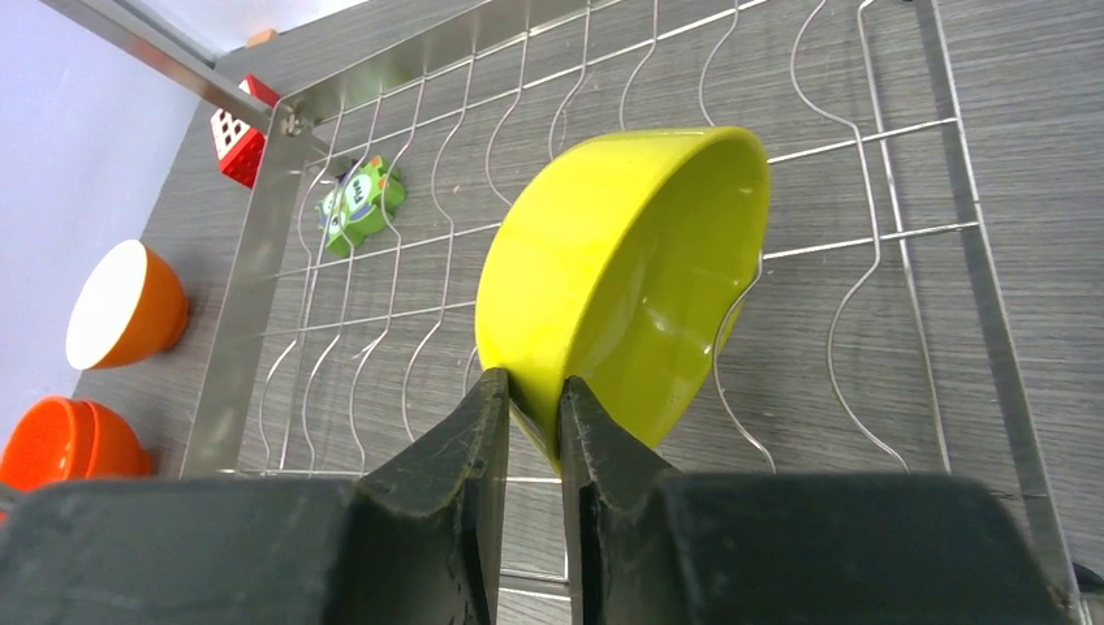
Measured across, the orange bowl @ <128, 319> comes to 11 cm.
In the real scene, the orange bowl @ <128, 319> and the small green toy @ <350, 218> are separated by 22 cm, point to point.
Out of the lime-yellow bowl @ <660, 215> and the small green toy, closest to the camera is the lime-yellow bowl.
